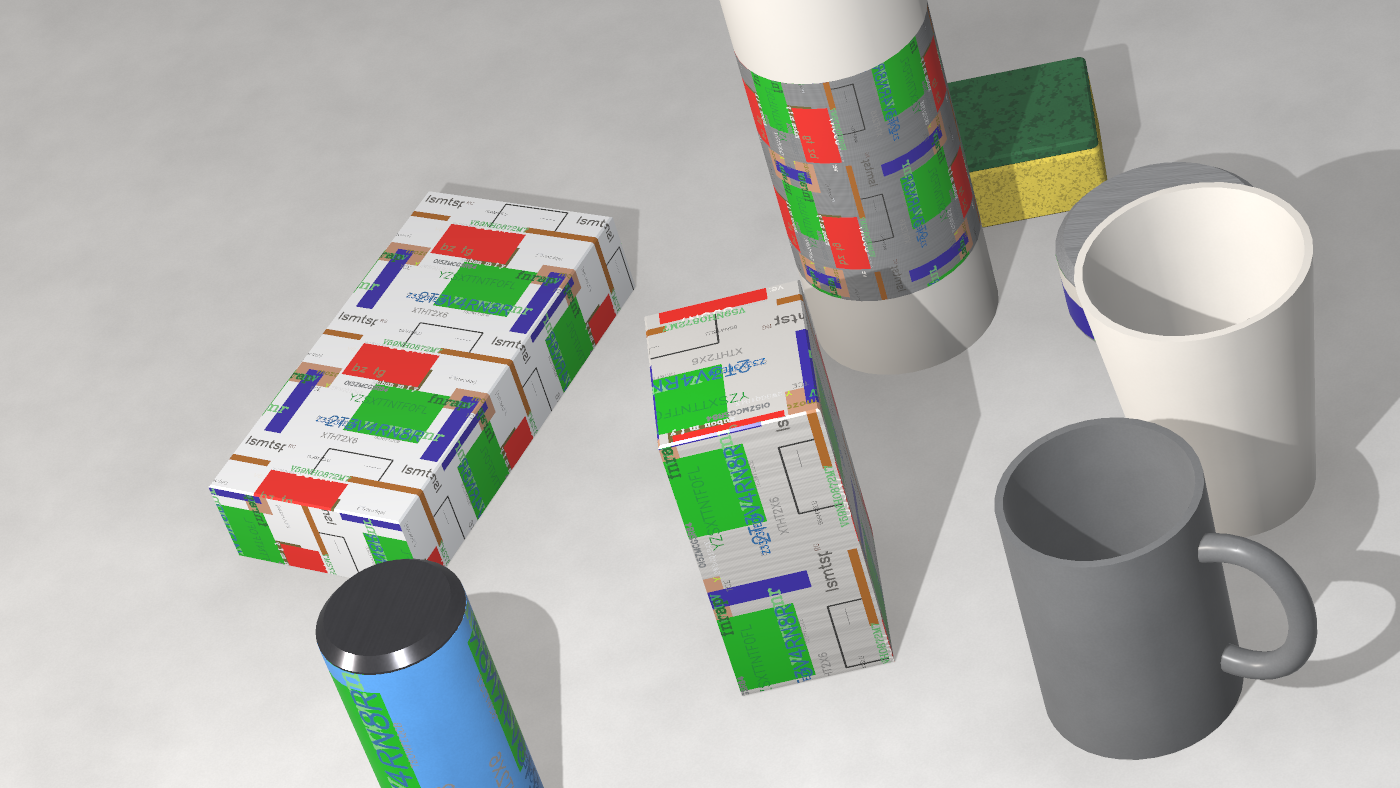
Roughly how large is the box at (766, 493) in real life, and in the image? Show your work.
Actual span ≈ 14.7 cm
Opposite edges: (710, 301), (820, 677)
Span in the image = √((820 - 710)² + (677 - 301)²) = 392 px
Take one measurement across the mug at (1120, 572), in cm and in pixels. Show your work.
Actual span ≈ 12.0 cm
Opposite edges: (1028, 447), (1226, 718)
Span in the image = √((1226 - 1028)² + (718 - 447)²) = 336 px
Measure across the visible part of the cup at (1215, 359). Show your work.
Actual span ≈ 7.5 cm
Opposite edges: (1104, 361), (1313, 358)
Span in the image = √((1313 - 1104)² + (361 - 358)²) = 209 px
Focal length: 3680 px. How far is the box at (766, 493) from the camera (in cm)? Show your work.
Depth = focal length × actual span / span in the image = 3680 × 14.7 / 392 = 138.0 cm
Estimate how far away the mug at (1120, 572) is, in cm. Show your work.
Depth = focal length × actual span / span in the image = 3680 × 12.0 / 336 = 131.4 cm
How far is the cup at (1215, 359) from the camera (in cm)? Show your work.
Depth = focal length × actual span / span in the image = 3680 × 7.5 / 209 = 132.1 cm
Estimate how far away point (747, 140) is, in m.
1.610
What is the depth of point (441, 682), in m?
1.240
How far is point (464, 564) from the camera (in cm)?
145.3
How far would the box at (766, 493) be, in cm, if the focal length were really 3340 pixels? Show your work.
Depth = focal length × actual span / span in the image = 3340 × 14.7 / 392 = 125.2 cm
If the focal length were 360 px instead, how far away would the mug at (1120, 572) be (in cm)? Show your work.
Depth = focal length × actual span / span in the image = 360 × 12.0 / 336 = 12.9 cm
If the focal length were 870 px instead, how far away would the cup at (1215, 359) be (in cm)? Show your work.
Depth = focal length × actual span / span in the image = 870 × 7.5 / 209 = 31.2 cm
